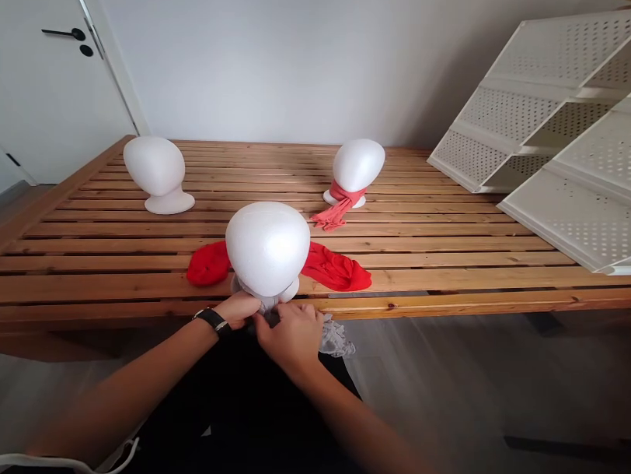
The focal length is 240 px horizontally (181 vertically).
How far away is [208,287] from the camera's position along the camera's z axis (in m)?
0.55

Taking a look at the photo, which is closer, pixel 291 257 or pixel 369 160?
pixel 291 257

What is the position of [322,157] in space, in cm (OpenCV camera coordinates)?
(3.2, -56.3, 128.3)

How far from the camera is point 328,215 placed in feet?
2.63

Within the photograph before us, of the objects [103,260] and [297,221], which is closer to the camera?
[297,221]

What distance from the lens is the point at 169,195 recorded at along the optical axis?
705 mm

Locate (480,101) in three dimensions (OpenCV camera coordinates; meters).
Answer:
(0.668, -0.740, 1.087)

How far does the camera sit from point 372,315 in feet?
2.06

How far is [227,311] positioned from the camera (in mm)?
395

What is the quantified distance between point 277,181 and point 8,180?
1886mm

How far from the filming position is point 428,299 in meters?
0.64

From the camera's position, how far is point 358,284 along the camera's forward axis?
0.62 meters

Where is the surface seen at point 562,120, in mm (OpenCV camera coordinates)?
(978, -626, 1120)

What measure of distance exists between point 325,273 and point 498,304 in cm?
45.0

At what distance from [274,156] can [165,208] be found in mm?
693

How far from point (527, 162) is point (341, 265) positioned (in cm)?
131.3

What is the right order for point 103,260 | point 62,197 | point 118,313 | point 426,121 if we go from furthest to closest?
point 426,121, point 62,197, point 103,260, point 118,313

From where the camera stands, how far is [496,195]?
47.31 inches

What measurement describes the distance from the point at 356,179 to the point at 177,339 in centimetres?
72.4

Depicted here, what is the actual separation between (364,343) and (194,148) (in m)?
1.41

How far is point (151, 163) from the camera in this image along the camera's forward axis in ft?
1.97

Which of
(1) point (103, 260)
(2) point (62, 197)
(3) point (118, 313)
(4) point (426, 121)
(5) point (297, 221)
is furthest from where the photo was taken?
(4) point (426, 121)

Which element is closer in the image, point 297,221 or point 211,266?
point 297,221
